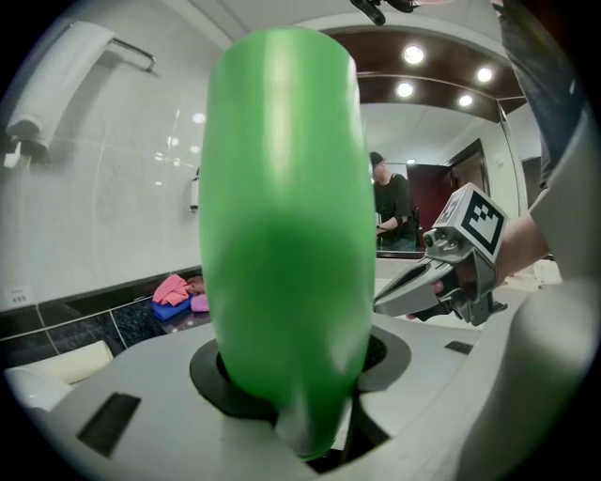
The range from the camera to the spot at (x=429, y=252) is 6 inches.
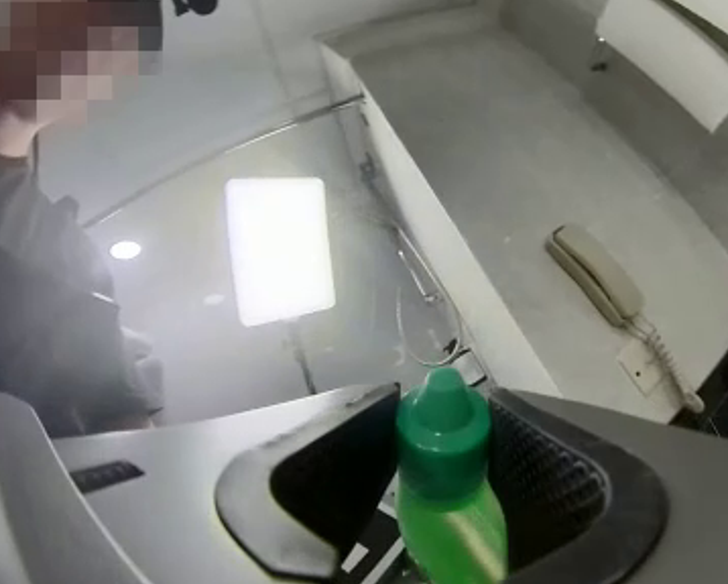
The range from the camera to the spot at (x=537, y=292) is 20 inches.
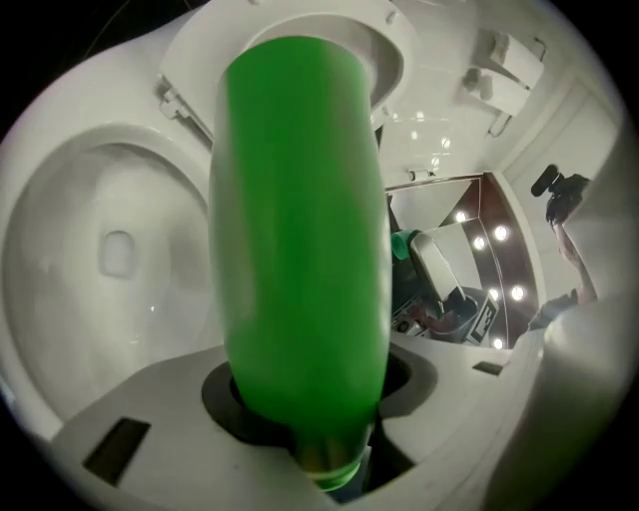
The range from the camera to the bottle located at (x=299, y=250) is 2 inches.
